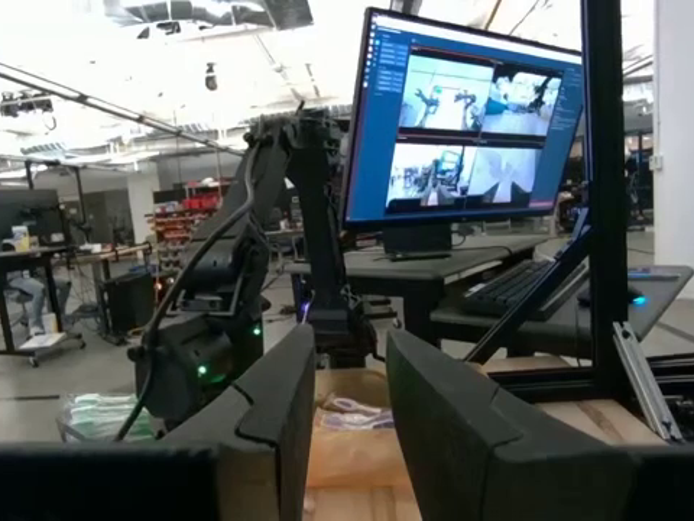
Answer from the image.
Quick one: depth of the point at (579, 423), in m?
Roughly 0.602 meters.
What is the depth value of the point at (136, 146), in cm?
Roughly 537.3 centimeters.
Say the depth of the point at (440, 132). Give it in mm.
Roughly 1015 millimeters.
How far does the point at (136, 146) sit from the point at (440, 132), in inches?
Roughly 206.2 inches.
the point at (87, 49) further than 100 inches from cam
Yes.
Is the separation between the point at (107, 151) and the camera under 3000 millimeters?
No.
